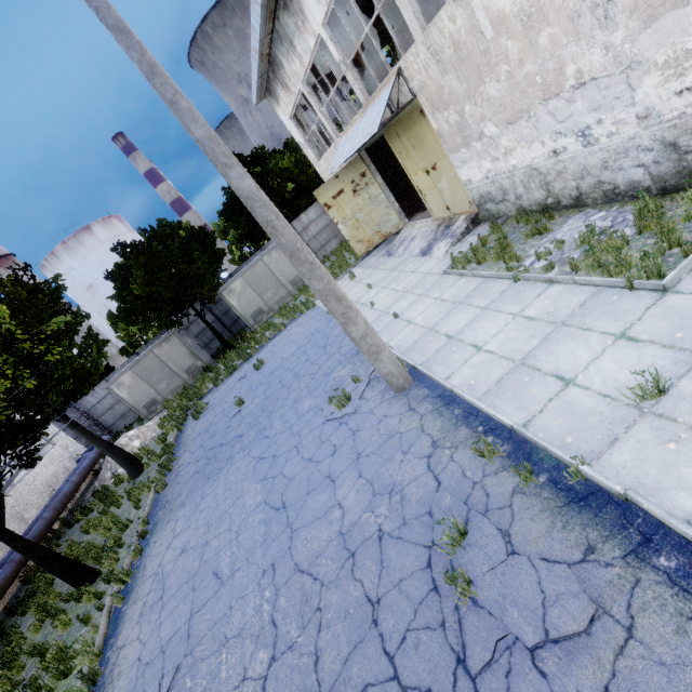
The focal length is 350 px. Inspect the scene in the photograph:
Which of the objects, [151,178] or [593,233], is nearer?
[593,233]

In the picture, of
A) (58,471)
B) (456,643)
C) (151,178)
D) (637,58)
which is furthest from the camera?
(151,178)

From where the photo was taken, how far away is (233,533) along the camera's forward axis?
290 inches

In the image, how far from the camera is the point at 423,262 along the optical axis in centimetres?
1266

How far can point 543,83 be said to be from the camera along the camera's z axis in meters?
7.17

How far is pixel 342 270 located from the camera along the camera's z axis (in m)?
19.0

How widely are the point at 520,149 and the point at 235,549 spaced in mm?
11318

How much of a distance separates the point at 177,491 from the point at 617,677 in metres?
11.3

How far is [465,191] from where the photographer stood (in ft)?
37.8

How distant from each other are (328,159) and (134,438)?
1831 cm

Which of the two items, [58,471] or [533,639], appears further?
[58,471]

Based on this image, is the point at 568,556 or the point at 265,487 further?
the point at 265,487

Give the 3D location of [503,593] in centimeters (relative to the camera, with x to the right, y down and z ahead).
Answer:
(162, 254, 356)

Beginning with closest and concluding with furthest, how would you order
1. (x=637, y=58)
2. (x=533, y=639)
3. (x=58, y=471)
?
(x=533, y=639) → (x=637, y=58) → (x=58, y=471)

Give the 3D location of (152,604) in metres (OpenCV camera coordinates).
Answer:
(-4.04, 5.42, 7.25)

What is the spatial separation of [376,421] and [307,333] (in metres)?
8.53

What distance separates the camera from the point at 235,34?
7300cm

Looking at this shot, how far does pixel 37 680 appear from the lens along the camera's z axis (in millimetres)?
7773

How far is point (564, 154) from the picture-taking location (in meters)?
7.86

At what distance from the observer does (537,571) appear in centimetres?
348

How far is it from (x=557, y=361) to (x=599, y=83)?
5360mm

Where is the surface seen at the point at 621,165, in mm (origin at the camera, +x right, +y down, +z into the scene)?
(5629, -3683, 7078)

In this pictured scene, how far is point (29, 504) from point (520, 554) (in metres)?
22.1
